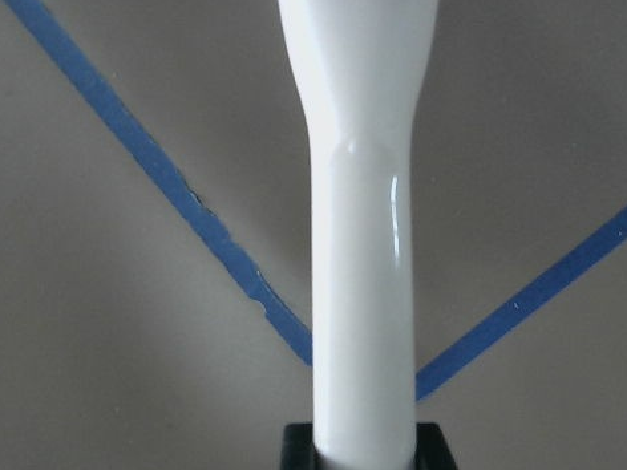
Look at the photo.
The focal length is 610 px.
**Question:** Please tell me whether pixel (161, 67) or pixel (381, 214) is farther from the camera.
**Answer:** Pixel (161, 67).

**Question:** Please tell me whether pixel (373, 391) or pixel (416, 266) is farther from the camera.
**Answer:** Pixel (416, 266).

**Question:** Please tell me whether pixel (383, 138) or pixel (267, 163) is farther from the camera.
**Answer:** Pixel (267, 163).

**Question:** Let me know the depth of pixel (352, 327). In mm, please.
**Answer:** About 136mm.

